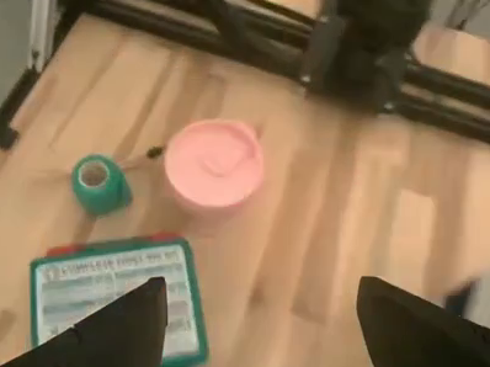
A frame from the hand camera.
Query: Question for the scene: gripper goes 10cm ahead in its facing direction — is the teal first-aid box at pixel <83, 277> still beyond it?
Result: yes
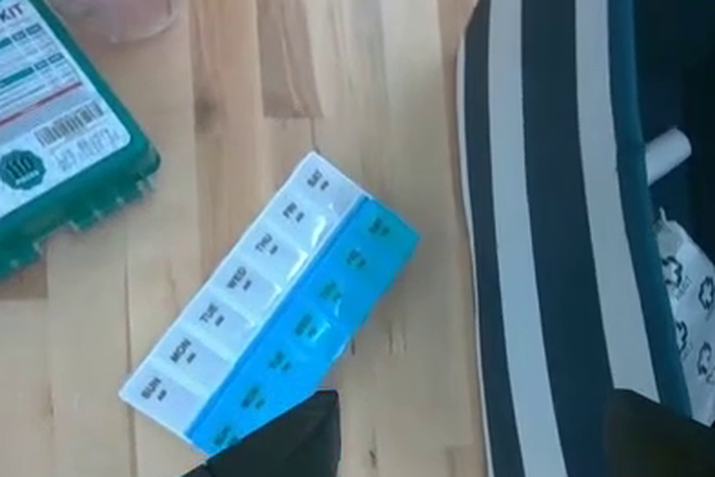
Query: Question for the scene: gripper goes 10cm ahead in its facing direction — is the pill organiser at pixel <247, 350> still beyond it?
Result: yes
